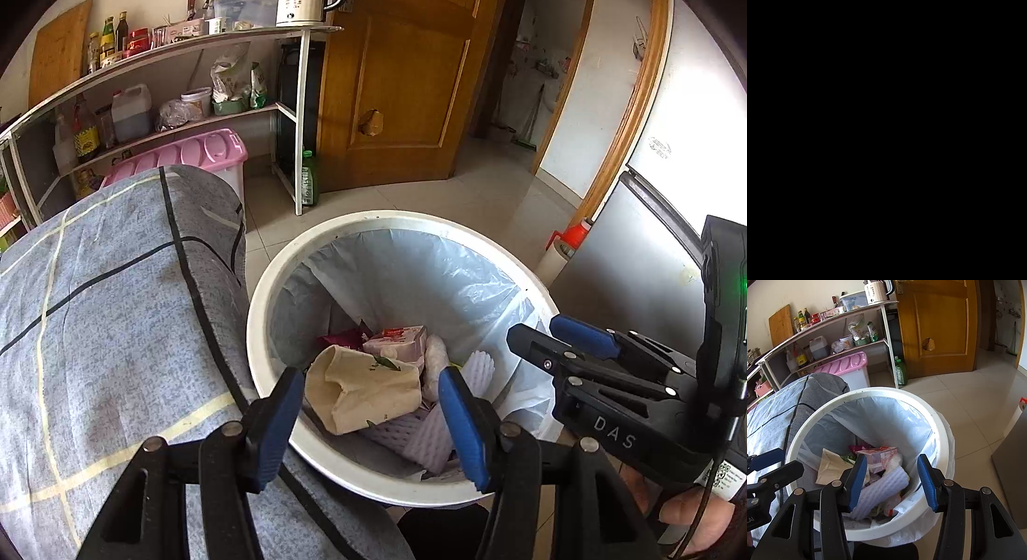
1. What's the as-the-crow-flies distance from the pink carton near [879, 457] to the surface at [848, 436]? I need it in cm.
approximately 9.9 centimeters
2. distance the surface at [793, 361] and the surface at [816, 389]
I need it in cm.
approximately 102.0 centimeters
3. How far is the pink carton near [879, 457] from where the picture was taken? I need it in cm.
approximately 23.0 centimeters
4. Could you figure out which of the surface at [808, 352] and the surface at [854, 482] is farther away?
the surface at [808, 352]
5. depth check: the surface at [925, 431] vs the surface at [793, 361], which is farther
the surface at [793, 361]
6. Is it the case that the surface at [816, 389] lies farther from the camera than the surface at [779, 417]? Return a boolean.
true
7. Find the distance between the surface at [854, 482] and the surface at [925, 431]. I need it in cm.
approximately 13.6 centimeters
8. depth from camera for the surface at [848, 436]
I need it in cm.
approximately 29.0 centimeters
